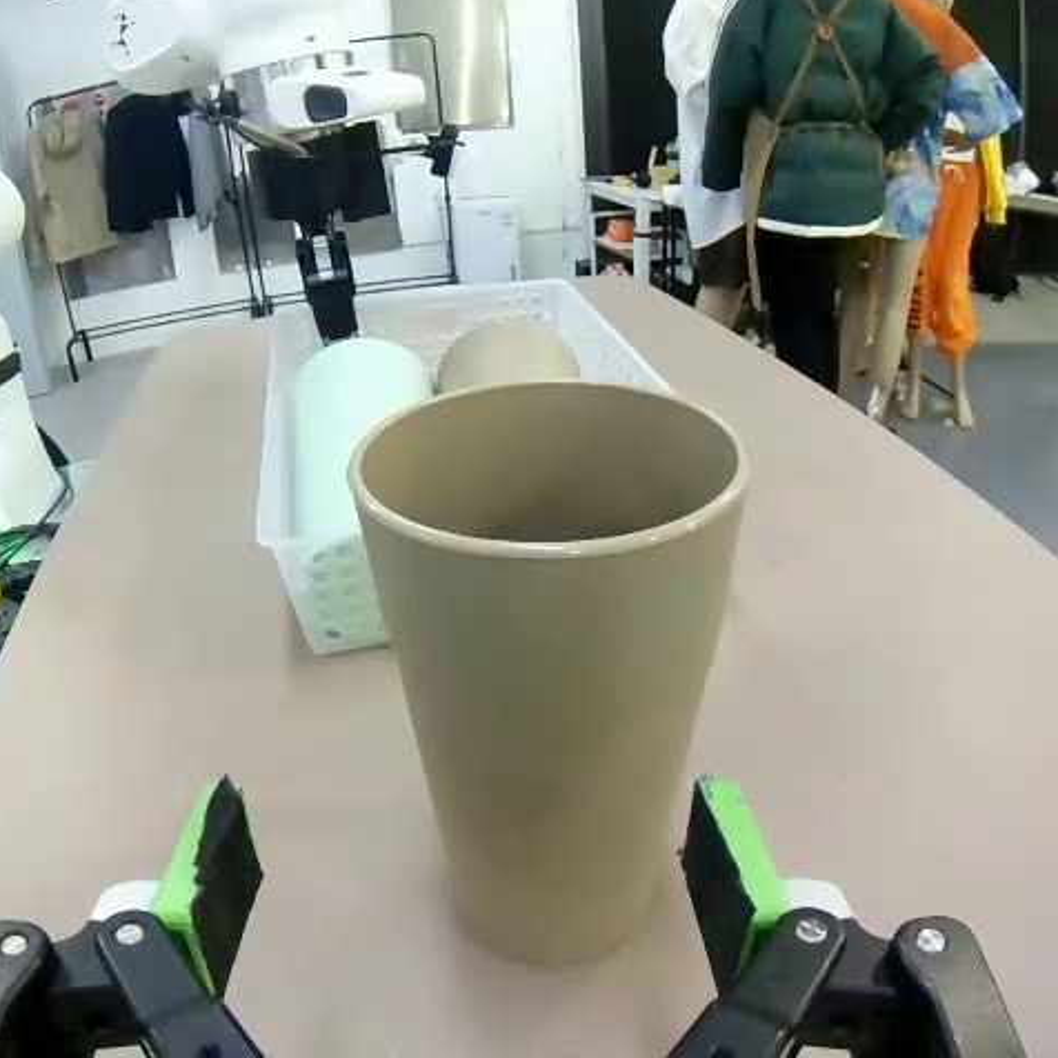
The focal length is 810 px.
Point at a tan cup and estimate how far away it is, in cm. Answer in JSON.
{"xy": [536, 652], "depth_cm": 14.8}
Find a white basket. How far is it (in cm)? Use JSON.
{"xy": [325, 567], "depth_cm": 33.2}
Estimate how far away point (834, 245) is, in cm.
168.9
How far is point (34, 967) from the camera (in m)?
0.080
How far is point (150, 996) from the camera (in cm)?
8.0
